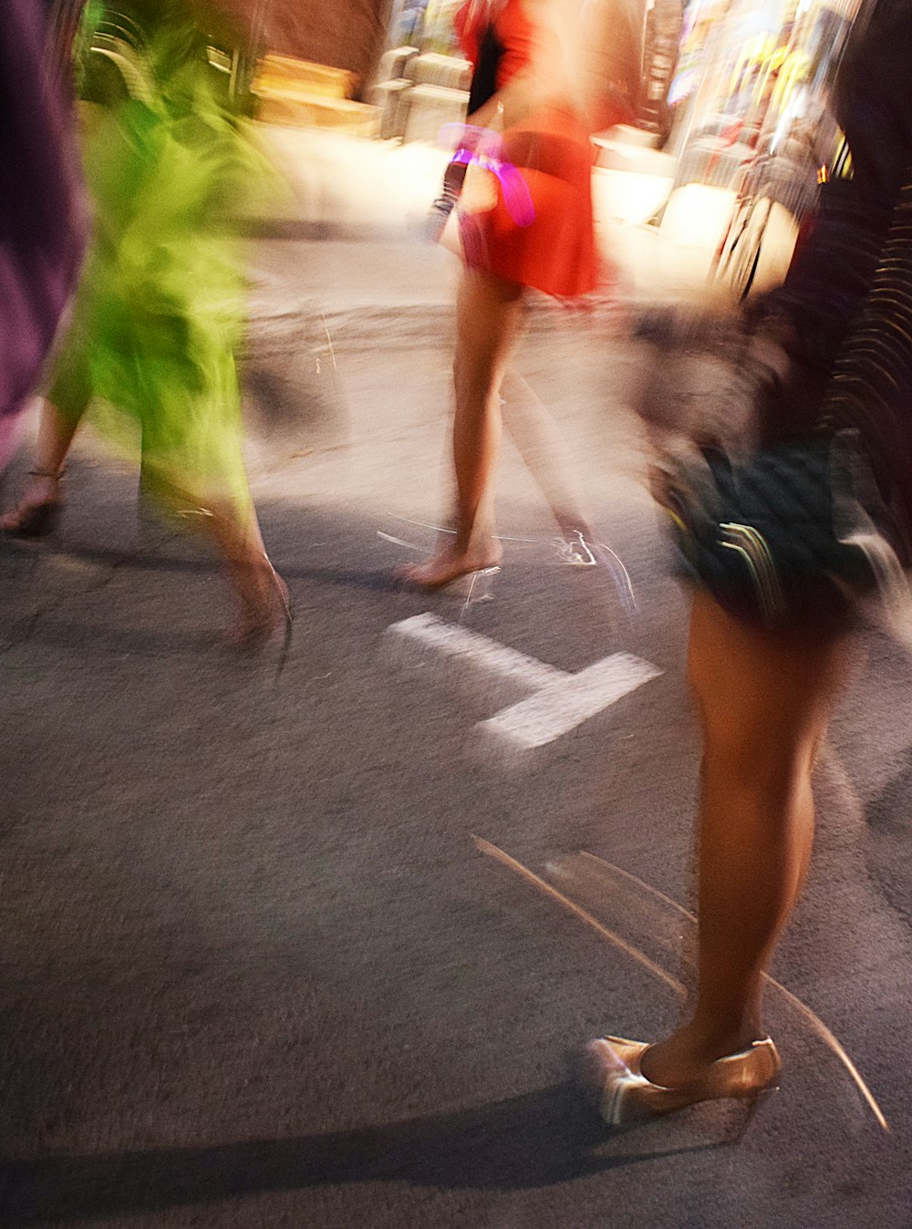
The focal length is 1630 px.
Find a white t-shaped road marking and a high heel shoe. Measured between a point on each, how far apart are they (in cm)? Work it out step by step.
White t-shaped road marking: at (523, 680), depth ≈ 267.7 cm
High heel shoe: at (658, 1099), depth ≈ 189.4 cm
Offset in the image plane ≈ 47.2 cm
Depth offset = 267.7 - 189.4 = 78.3 cm
Distance = sqrt(offset in the image plane^2 + depth offset^2) = sqrt(47.2^2 + 78.3^2) = 91.4 cm
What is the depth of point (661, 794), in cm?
244.7
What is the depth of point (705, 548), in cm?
158.9
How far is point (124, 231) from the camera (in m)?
2.15
